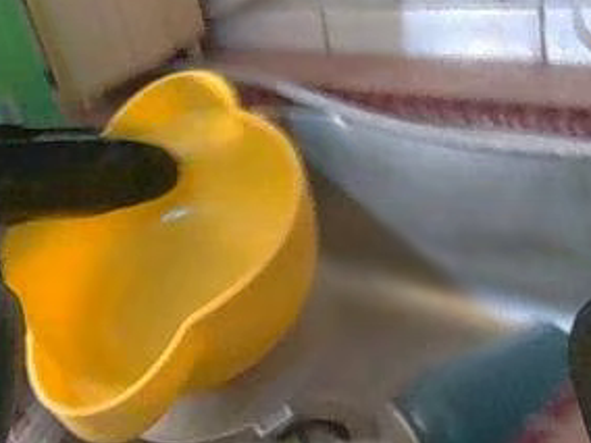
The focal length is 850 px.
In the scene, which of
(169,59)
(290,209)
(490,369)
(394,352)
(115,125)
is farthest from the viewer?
(169,59)

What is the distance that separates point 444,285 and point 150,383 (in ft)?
1.236

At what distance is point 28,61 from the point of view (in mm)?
565

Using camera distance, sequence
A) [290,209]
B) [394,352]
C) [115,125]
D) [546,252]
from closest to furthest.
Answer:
[290,209] → [115,125] → [546,252] → [394,352]

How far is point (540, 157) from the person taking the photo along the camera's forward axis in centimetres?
46.9

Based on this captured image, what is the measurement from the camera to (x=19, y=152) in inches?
10.73

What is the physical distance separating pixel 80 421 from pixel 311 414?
0.332 meters

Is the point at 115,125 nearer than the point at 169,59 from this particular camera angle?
Yes

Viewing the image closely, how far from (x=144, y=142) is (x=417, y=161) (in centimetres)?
25.9

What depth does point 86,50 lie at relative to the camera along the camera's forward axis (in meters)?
0.637

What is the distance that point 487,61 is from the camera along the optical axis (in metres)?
0.577

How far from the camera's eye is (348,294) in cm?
62.7

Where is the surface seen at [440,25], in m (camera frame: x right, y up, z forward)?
(0.098, 0.135, 0.596)

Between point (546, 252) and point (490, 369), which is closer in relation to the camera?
point (490, 369)

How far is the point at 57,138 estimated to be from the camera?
0.287m

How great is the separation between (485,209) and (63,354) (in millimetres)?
317

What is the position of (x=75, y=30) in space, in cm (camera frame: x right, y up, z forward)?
(-16.7, 14.5, 62.8)

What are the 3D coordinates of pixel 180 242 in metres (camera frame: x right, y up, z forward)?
(-0.044, -0.008, 0.316)

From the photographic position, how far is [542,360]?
1.378 feet

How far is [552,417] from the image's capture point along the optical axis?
0.896 feet

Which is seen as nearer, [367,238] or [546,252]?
[546,252]

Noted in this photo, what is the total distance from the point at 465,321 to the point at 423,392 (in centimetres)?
14.6

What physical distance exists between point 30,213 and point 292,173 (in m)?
0.091
